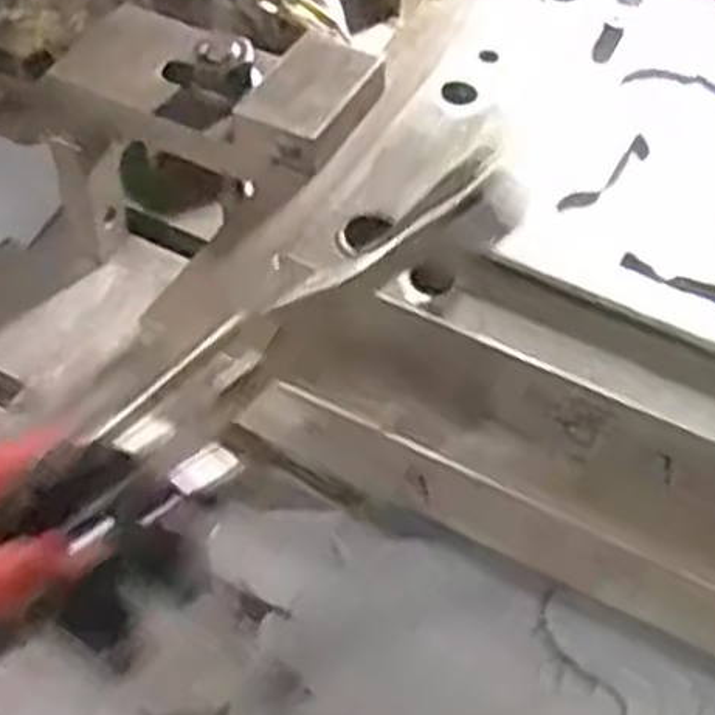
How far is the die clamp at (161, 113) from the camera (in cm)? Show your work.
Opposite edges: (47, 71), (361, 118)
Real size ≈ 18.0 cm
Apparent size = √((361 − 47)² + (118 − 71)²) = 317 px
Focal length ≈ 1180 px
Distance = focal length × real size / apparent size = 1180 × 18.0 / 317 = 67.0 cm
